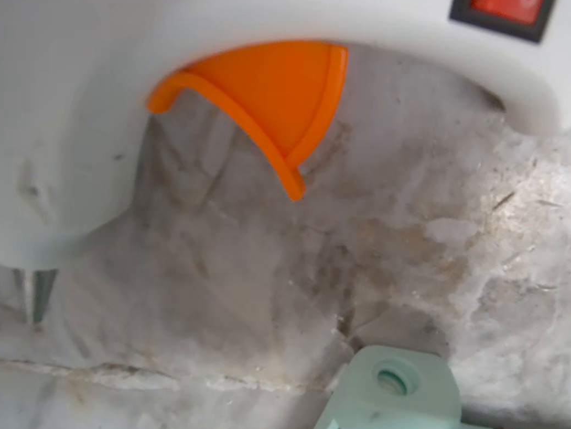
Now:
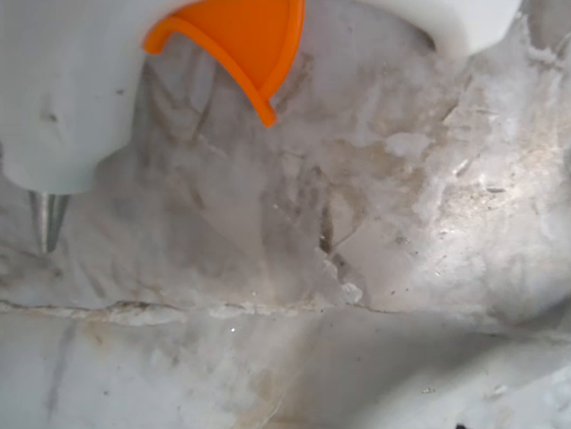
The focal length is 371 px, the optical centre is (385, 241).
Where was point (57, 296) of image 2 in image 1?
[35, 352]
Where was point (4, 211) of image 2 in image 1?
out of view
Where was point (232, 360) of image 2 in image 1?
out of view
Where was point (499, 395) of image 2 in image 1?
out of view
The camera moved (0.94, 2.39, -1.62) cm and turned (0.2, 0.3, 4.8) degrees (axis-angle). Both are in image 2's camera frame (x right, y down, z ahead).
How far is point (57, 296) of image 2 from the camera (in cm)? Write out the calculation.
Same point in image 1: (35, 352)
Lens distortion: small, but non-square pixels can throw off triangulation
Estimated depth ≈ 13.2 cm
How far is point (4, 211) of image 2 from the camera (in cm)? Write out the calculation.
Same point in image 1: out of view, so can't triangulate
Estimated depth ≈ 11.8 cm
